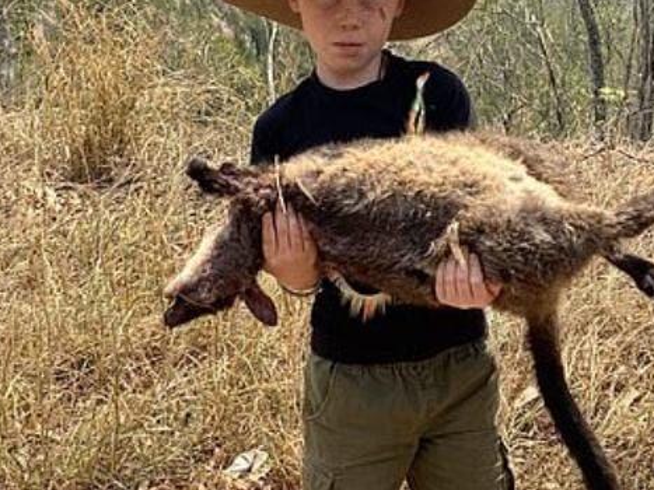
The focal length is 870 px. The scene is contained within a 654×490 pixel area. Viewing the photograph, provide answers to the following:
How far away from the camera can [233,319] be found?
338 centimetres

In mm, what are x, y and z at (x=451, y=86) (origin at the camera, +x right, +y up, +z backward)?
(271, 345, -1868)

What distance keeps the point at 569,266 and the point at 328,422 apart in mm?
687

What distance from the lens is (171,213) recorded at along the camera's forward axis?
155 inches

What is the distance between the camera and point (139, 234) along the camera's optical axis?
376 cm

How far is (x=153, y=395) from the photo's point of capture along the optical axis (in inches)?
123

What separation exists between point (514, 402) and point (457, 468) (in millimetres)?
1114

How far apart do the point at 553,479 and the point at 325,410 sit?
45.6 inches

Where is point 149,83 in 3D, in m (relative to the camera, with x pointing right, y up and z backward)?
(-0.97, 0.89, -4.80)

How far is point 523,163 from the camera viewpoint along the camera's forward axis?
164 centimetres

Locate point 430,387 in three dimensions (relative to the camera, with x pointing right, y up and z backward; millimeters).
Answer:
(220, -299, -1826)

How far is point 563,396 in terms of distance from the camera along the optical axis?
1.79 meters

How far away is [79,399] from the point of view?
10.5 feet

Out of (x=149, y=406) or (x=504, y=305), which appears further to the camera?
(x=149, y=406)

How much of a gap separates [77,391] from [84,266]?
2.35ft

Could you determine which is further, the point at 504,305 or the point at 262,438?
the point at 262,438

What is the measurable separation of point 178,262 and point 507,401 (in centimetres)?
150

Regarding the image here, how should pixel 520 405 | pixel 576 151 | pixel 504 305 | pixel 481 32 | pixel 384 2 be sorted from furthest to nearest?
pixel 481 32
pixel 576 151
pixel 520 405
pixel 384 2
pixel 504 305

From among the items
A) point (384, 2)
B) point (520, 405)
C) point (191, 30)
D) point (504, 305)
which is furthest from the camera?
point (191, 30)

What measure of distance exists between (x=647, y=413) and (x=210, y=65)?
12.5ft

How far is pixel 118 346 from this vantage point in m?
3.29

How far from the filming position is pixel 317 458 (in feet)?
6.28

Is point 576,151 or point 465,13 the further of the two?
point 576,151
